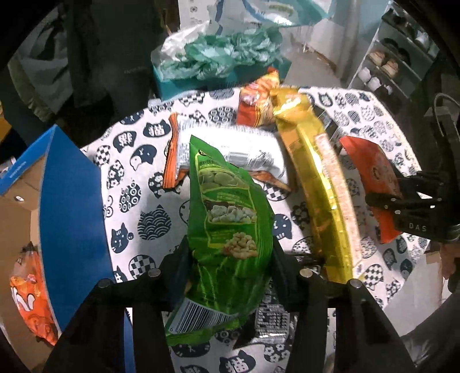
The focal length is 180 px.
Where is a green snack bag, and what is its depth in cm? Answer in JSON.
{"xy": [230, 218], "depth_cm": 9.3}
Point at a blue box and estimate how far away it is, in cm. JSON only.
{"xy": [241, 74], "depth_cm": 32.9}
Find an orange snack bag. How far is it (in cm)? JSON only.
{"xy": [377, 175], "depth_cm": 15.2}
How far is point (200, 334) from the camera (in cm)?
7.9
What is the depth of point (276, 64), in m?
0.340
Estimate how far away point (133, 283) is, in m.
0.067
